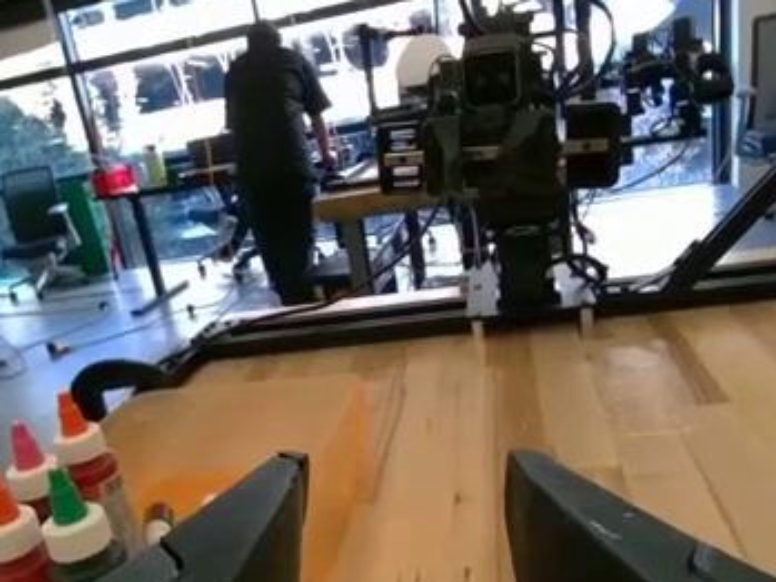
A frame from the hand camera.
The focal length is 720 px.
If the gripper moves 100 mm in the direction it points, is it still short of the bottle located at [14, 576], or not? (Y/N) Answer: Y
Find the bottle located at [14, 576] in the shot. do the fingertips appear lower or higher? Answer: In the shot, the fingertips appear higher than the bottle located at [14, 576].
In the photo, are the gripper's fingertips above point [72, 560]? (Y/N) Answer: Y.
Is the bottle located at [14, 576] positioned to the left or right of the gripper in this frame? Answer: The answer is left.
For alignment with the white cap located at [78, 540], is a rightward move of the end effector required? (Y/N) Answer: N
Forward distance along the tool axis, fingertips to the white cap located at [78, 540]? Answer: That'd be 16.5 cm.
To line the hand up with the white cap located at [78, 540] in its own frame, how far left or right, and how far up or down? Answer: The gripper should go 12.3 cm to the left and 12.1 cm down.
